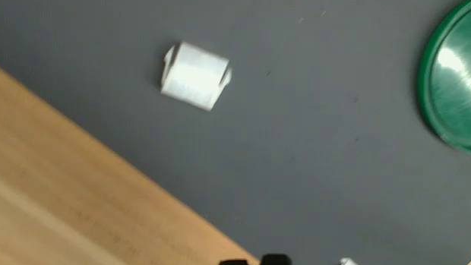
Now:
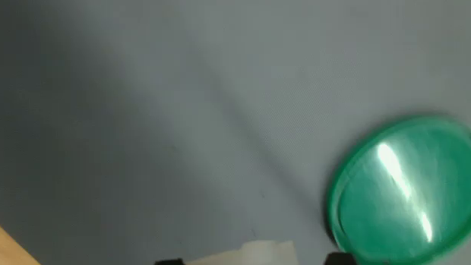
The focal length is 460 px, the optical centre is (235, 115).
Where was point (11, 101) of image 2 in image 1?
[126, 58]
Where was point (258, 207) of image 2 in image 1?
[356, 113]
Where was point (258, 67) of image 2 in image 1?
out of view
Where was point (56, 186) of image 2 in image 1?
[177, 128]
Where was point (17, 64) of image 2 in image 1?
[124, 25]
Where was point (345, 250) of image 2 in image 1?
[448, 137]
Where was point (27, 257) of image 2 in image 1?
[166, 199]
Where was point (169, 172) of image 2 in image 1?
[268, 96]
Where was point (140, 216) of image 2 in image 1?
[253, 143]
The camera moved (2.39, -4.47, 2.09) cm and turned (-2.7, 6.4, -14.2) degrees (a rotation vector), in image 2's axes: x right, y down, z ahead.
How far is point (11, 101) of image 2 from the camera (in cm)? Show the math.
Same point in image 1: (126, 58)
Lens distortion: small
Corrected for the turn = (126, 58) rotated by (2.7, -6.4, 14.2) degrees = (90, 1)
Disparity in y = 1 - 101 = -100 px
Pixels from centre = 1 - 115 = -114 px
Depth = (focal length · move down - pixels from centre · move ahead) / disparity = (460 · (-4.47) - (-114) · 2.09) / (-100) = (-2056.2 - (-238.26)) / (-100) = -1817.94 / (-100) = 18.2 cm
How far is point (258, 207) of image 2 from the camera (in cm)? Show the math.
Same point in image 1: (356, 113)
Lens distortion: small
Corrected for the turn = (356, 113) rotated by (2.7, -6.4, 14.2) degrees = (302, 115)
Disparity in y = 115 - 207 = -92 px
Pixels from centre = 115 - 115 = 0 px
Depth = (focal length · move down - pixels from centre · move ahead) / disparity = (460 · (-4.47) - 0 · 2.09) / (-92) = (-2056.2 - 0) / (-92) = -2056.2 / (-92) = 22.3 cm
